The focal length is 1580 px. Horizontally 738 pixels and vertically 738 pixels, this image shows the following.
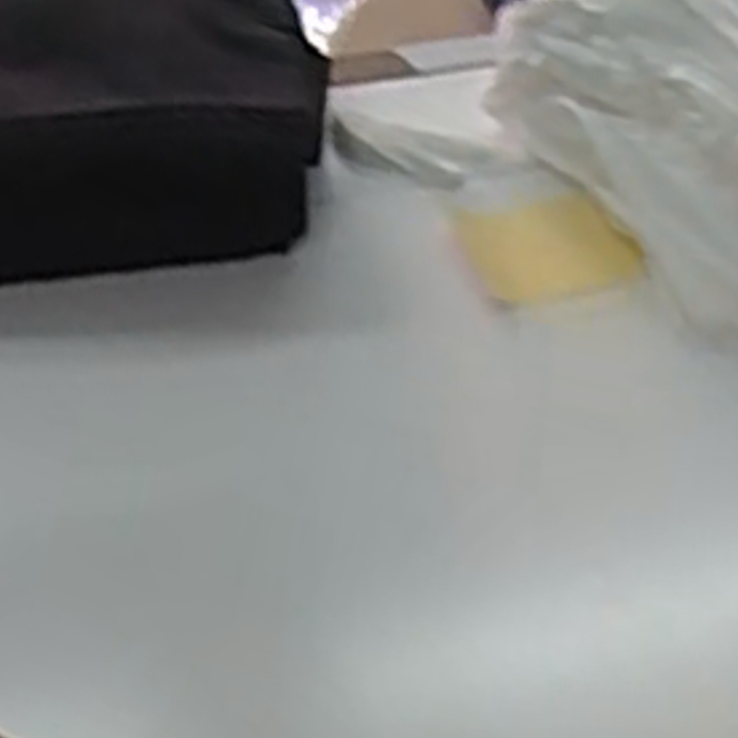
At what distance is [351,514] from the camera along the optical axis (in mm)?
1002

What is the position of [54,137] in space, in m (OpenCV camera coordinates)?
(-0.201, -0.149, 1.045)

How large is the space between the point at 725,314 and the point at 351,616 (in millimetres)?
306

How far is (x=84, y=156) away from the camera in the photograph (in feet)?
3.450

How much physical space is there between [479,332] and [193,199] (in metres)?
0.207

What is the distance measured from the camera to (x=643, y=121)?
1114mm

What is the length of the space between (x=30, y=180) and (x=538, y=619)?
1.439ft

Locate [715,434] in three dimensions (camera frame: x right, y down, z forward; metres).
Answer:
(0.215, 0.041, 0.964)

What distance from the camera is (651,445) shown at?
97.7 centimetres

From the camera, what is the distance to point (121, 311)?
1.059 metres

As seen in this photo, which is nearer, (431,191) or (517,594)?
(517,594)

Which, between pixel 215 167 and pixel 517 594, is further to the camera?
pixel 215 167

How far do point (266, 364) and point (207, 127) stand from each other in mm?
158

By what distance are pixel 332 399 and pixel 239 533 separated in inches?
4.26

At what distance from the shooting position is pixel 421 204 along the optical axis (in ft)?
3.792

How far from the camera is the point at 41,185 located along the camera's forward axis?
3.474 feet

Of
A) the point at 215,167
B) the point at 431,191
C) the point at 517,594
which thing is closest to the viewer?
the point at 517,594

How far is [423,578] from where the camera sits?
3.155ft

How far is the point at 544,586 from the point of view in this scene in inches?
37.19

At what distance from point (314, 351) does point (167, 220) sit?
130 mm

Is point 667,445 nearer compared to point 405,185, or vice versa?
point 667,445

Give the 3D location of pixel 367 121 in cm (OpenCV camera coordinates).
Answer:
(0.0, -19.0, 122.1)

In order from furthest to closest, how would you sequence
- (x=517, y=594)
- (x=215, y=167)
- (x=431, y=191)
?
(x=431, y=191), (x=215, y=167), (x=517, y=594)
